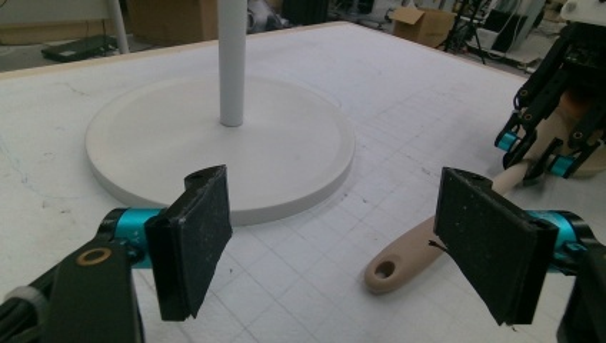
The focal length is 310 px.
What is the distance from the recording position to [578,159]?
9.37 inches

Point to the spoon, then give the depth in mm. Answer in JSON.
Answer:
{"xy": [408, 253], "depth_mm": 171}

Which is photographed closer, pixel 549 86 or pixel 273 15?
pixel 549 86

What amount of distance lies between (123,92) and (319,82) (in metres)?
0.216

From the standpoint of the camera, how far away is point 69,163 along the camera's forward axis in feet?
0.701

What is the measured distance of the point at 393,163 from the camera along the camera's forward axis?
26.5cm

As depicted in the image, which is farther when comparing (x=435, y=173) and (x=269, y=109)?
(x=269, y=109)

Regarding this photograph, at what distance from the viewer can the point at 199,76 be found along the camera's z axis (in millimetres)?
325

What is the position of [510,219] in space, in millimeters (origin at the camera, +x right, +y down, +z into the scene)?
(48, 11, 71)

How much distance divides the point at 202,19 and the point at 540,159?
7.539 feet

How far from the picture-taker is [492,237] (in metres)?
0.077

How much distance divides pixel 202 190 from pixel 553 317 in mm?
198

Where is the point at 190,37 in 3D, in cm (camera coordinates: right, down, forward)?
(-80.0, -95.3, 219.7)

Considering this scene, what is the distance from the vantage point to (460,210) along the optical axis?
3.58 inches

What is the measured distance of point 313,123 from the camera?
0.919ft

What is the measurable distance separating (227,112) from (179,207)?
7.38 inches

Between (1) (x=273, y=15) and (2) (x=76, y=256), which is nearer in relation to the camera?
(2) (x=76, y=256)

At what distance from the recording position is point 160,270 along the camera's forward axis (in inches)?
2.72
